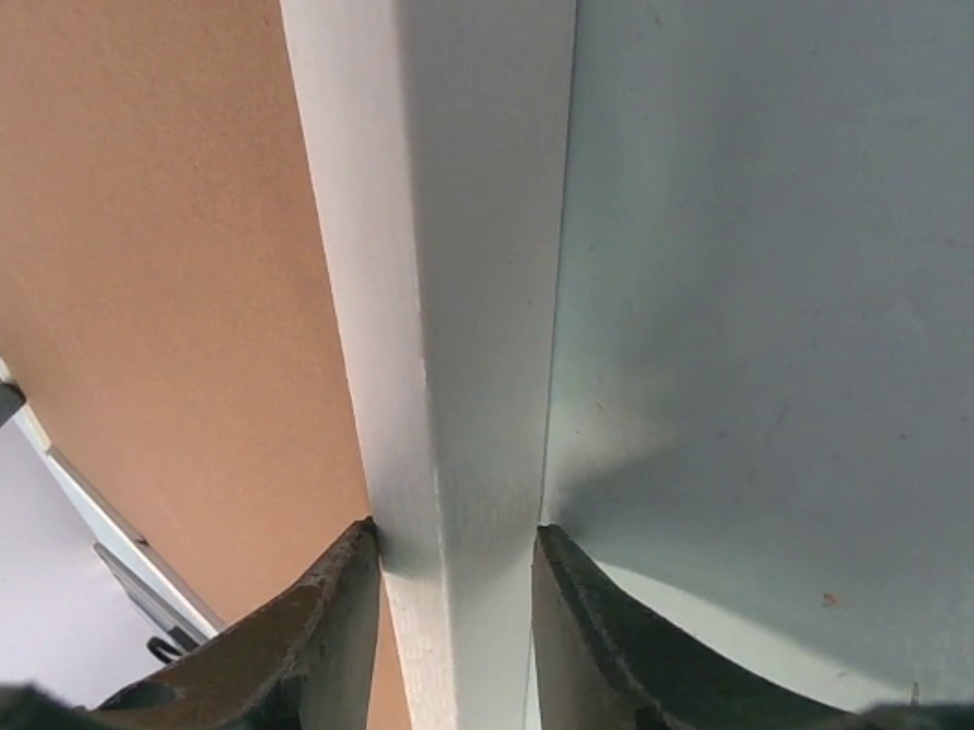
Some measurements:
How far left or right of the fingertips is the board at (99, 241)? Just about 3.9 in to the left.
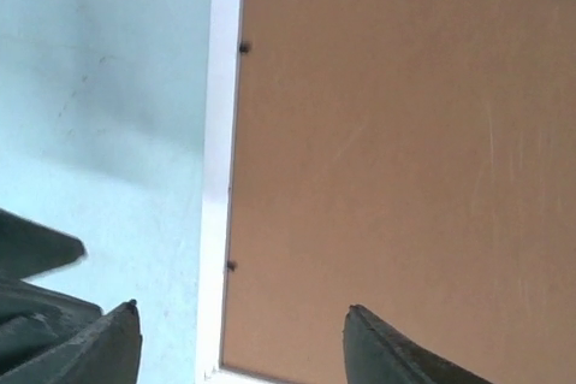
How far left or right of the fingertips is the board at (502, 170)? Just about 5.2 in to the right.
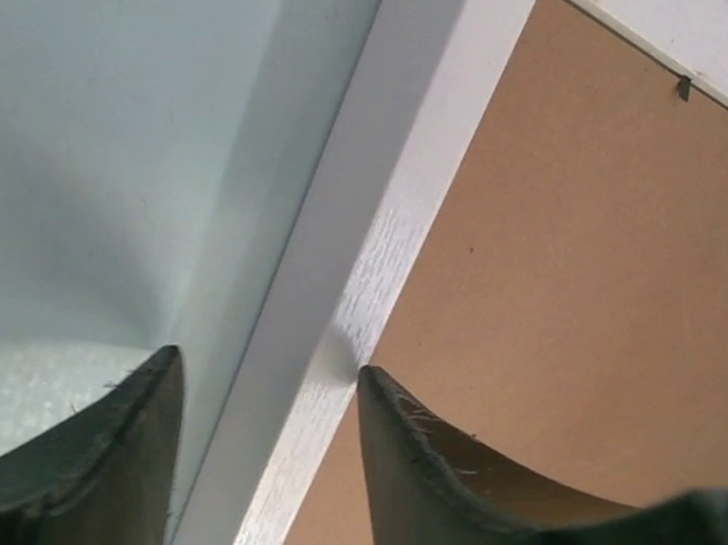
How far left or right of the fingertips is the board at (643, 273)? Just about 5.2 in to the right.
